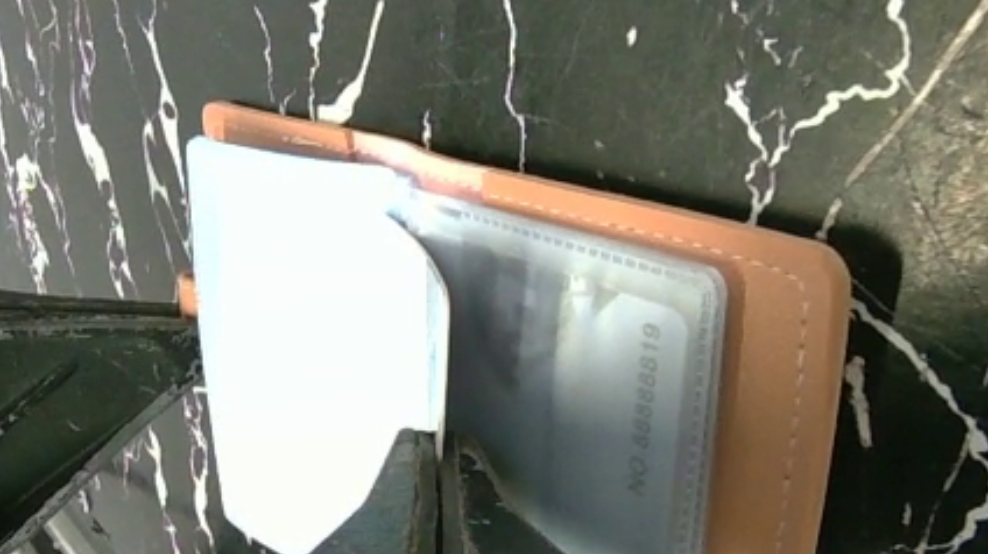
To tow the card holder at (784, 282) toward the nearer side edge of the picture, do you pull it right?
Yes

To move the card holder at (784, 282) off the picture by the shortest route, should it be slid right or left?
Right

